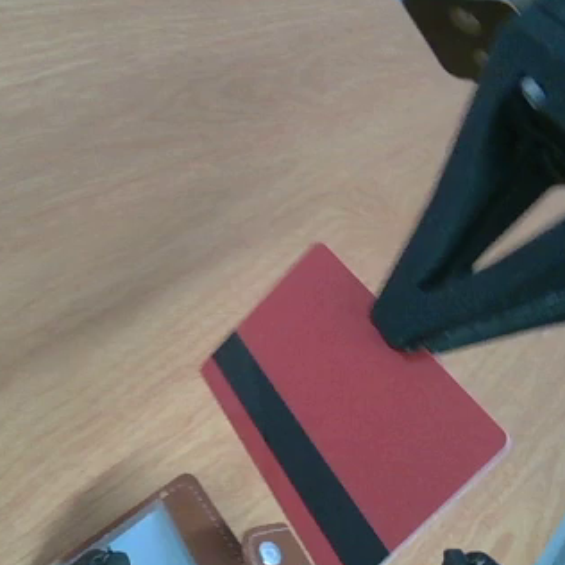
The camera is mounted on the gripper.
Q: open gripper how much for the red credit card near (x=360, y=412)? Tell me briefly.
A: The red credit card near (x=360, y=412) has a width of 1.9 in.
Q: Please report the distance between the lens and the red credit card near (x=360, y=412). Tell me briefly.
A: Looking through the camera, the red credit card near (x=360, y=412) is about 6.7 in away.
